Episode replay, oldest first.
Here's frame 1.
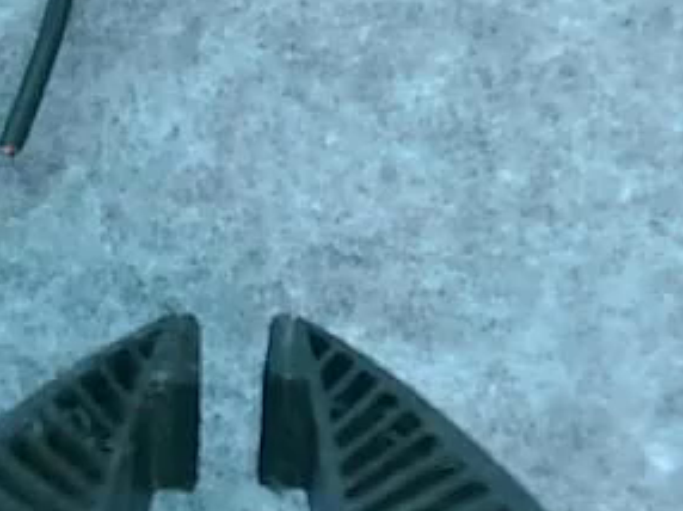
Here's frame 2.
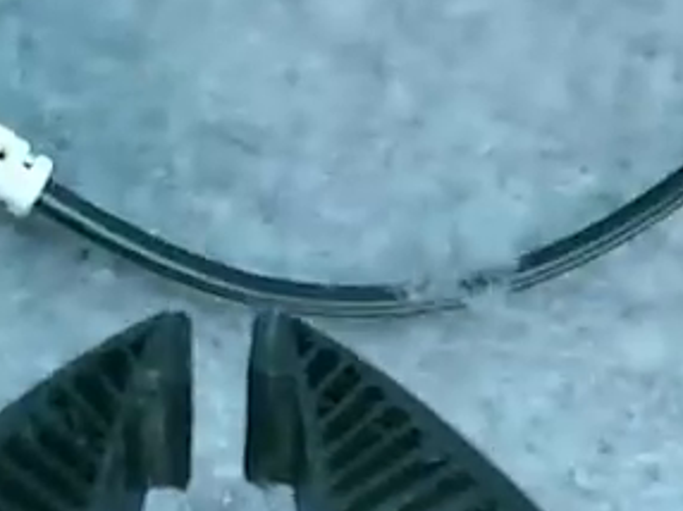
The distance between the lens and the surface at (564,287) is 162mm.
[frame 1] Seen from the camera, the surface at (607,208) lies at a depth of 139mm.
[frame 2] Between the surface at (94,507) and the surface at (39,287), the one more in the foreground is the surface at (94,507).
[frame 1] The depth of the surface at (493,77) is 141mm.
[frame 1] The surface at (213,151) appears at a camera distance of 141mm.
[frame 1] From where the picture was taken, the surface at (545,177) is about 140mm away.
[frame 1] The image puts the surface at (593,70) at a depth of 141mm.
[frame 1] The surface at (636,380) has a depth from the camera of 138mm.
